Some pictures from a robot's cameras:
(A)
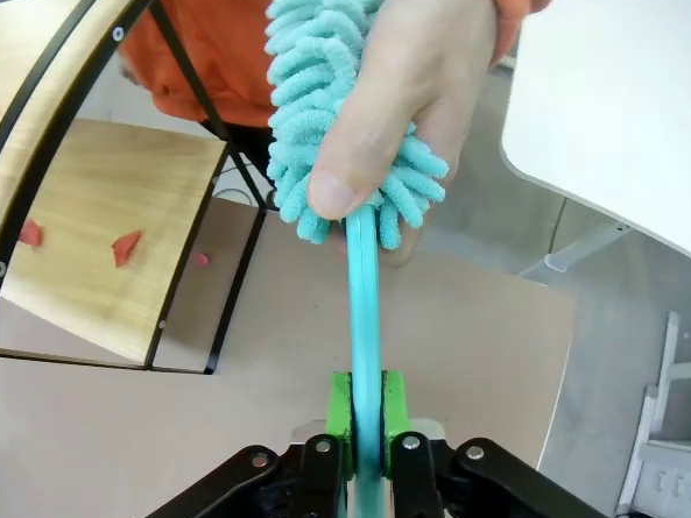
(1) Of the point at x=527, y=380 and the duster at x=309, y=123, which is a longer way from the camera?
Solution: The point at x=527, y=380 is deeper.
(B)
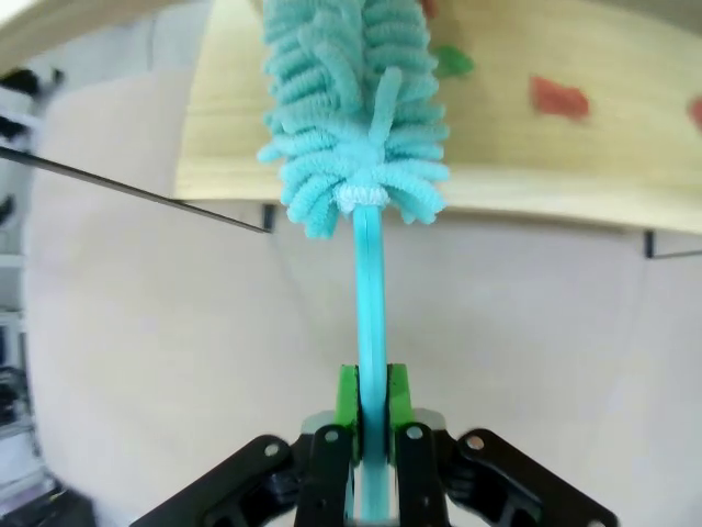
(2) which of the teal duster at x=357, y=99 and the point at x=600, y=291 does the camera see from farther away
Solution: The point at x=600, y=291, it's more distant.
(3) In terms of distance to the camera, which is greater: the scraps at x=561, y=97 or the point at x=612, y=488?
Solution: It would be the point at x=612, y=488.
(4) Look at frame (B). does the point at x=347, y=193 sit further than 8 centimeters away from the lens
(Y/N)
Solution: Y
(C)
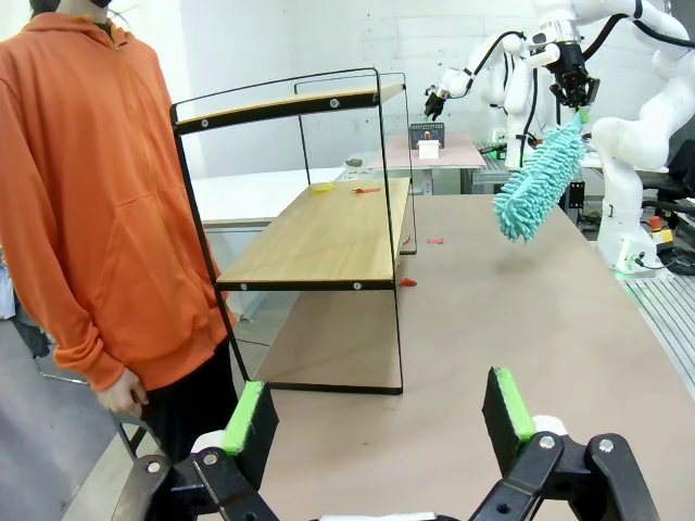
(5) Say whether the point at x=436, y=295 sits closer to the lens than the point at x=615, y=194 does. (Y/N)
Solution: Y
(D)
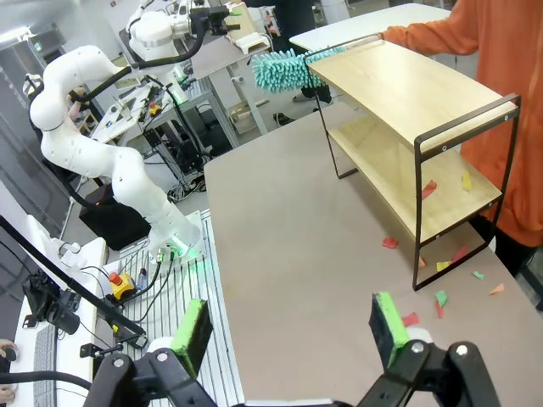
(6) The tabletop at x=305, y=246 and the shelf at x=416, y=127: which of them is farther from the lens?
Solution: the tabletop
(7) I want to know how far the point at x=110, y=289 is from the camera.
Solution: Estimated at 102.5 centimeters.
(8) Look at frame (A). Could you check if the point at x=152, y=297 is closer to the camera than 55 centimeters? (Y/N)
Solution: Y
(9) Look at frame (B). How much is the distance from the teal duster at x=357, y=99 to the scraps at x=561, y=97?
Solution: approx 14.4 centimeters
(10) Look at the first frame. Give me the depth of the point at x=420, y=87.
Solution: Roughly 13.4 centimeters.
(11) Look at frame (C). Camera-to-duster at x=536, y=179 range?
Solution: It's 64.8 centimeters away.
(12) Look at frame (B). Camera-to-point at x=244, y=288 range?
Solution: Estimated at 39.0 centimeters.
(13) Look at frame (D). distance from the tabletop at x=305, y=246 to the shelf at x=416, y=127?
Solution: They're about 43.2 centimeters apart.
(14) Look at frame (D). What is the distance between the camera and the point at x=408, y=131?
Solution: I'd say 35.9 centimeters.
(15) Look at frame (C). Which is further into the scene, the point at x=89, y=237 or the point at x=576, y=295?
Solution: I think the point at x=576, y=295.
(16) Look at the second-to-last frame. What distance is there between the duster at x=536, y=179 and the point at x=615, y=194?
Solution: That's roughly 38.0 centimeters.
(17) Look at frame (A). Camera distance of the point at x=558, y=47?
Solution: Its depth is about 57.7 centimeters.
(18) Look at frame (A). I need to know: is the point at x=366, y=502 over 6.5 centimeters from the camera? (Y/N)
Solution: Y
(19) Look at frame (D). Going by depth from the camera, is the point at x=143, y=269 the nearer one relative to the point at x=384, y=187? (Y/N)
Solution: N
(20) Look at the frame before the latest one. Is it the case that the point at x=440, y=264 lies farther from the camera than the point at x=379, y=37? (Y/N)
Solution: N
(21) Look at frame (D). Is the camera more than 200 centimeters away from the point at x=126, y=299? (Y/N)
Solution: N
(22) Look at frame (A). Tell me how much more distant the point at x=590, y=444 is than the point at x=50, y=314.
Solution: Something like 85.7 centimeters.
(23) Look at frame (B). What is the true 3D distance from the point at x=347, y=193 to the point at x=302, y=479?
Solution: Roughly 8.8 centimeters.
